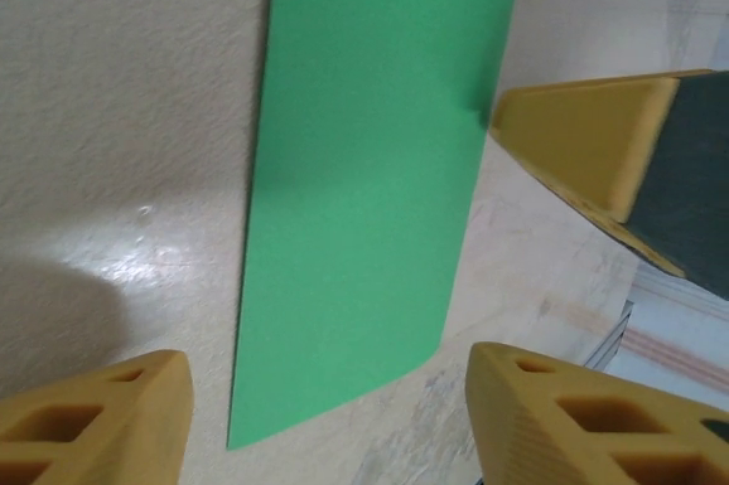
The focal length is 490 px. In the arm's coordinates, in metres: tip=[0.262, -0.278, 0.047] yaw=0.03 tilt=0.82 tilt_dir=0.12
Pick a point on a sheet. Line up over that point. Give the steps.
Sheet: at (376, 140)
Going straight down, the gripper lands at: (224, 299)
Offset right in the picture: about 0.052 m
Offset up in the picture: about 0.027 m
Picture right, in the arm's axes = (cos(yaw), sin(yaw)) = (cos(0.03), sin(0.03)) = (1.000, 0.030)
Picture up, in the arm's axes = (-sin(yaw), cos(yaw)) = (-0.030, 1.000)
Move = offset right * picture right + offset up * picture up = 0.052 * (1.000, 0.030) + 0.027 * (-0.030, 1.000) = (0.051, 0.029) m
New position = tip + move = (0.262, -0.278) + (0.051, 0.029) = (0.313, -0.249) m
Length of the move = sqrt(0.051^2 + 0.029^2) = 0.059 m
Lined up to begin with (within 0.02 m)? 0.059 >= 0.02, so no
